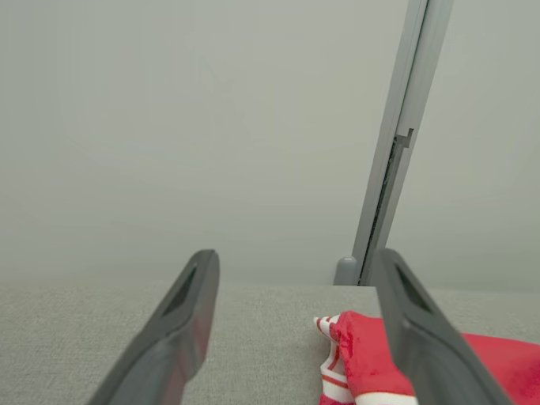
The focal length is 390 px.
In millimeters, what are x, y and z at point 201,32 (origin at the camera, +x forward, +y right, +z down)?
(593, -99, -247)

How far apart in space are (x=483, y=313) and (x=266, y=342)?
25.3 cm

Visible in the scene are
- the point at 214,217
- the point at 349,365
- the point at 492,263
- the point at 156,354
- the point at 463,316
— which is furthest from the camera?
the point at 492,263

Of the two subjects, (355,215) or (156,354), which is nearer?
(156,354)

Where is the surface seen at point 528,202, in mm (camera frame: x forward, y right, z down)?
(738, 521, -2)

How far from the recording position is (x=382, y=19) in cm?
60.6

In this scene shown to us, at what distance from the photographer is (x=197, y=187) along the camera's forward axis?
678 mm

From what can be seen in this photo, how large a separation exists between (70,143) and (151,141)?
0.121 m

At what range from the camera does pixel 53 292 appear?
0.375 metres

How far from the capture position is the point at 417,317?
0.077 metres

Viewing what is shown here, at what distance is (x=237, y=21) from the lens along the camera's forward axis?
592 mm

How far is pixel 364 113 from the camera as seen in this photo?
0.656 metres

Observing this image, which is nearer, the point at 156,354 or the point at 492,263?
the point at 156,354

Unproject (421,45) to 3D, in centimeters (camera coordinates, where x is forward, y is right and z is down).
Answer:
(63.0, 24.7, -25.5)

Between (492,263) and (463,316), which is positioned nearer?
(463,316)

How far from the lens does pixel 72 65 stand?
0.594 meters

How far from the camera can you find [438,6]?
23.89 inches

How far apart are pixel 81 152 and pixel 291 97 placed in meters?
0.343

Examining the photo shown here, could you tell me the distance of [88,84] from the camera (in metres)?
0.605

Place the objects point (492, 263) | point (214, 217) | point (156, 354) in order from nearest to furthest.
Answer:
point (156, 354), point (214, 217), point (492, 263)

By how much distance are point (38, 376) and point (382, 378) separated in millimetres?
239

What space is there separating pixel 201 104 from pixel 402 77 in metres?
0.330

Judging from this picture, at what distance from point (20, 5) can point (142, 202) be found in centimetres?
31.6
